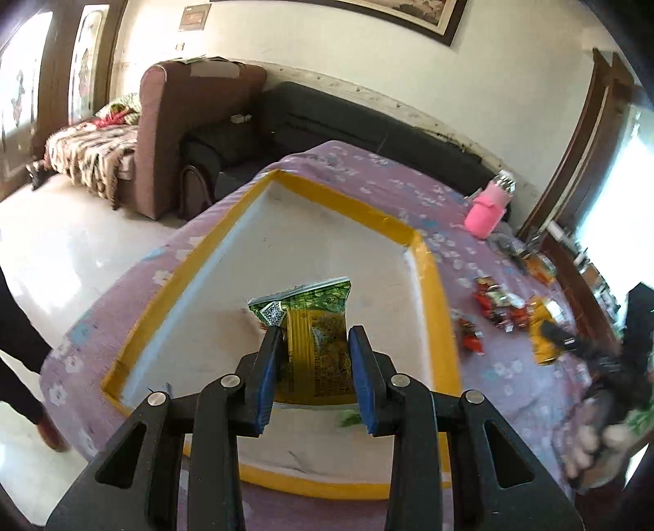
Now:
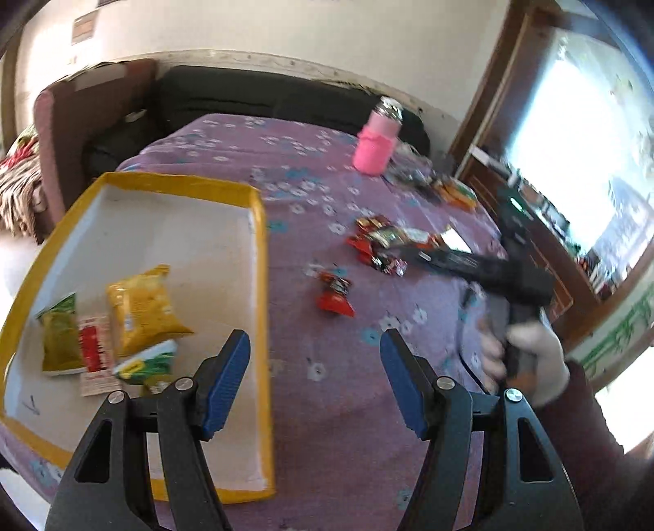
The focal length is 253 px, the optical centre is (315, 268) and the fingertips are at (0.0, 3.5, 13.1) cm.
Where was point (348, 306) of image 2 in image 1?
[482, 348]
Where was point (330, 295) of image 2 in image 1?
[470, 337]
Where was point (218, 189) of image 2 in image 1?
[387, 223]
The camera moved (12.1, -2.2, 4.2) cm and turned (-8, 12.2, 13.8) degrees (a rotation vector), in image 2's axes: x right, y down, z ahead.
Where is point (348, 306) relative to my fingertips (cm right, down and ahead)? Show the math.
Match in image 1: (482, 348)
Lens distortion: too large to triangulate
Depth by eye: about 24.1 cm
Right of the camera = (x - centre x) * depth / focal length = (348 - 315) * 24.1 / 253 = 3.1 cm
Down from the camera = (y - centre y) * depth / focal length = (306 - 268) * 24.1 / 253 = 3.6 cm
From the fingertips = (right, down, depth) - fingertips = (3.1, 3.6, 24.1) - (0.0, 3.5, 13.1) = (3.1, 0.1, 11.0) cm
Between the fingers? no
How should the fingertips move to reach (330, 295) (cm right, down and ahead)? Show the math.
Match in image 1: (470, 337)
Lens distortion: too large to triangulate
Depth by eye: about 24.7 cm
Right of the camera = (x - centre x) * depth / focal length = (330 - 315) * 24.7 / 253 = 1.5 cm
Down from the camera = (y - centre y) * depth / focal length = (295 - 268) * 24.7 / 253 = 2.6 cm
From the fingertips = (right, down, depth) - fingertips = (1.5, 2.6, 24.7) - (0.0, 3.5, 13.1) = (1.5, -0.9, 11.6) cm
Between the fingers? no
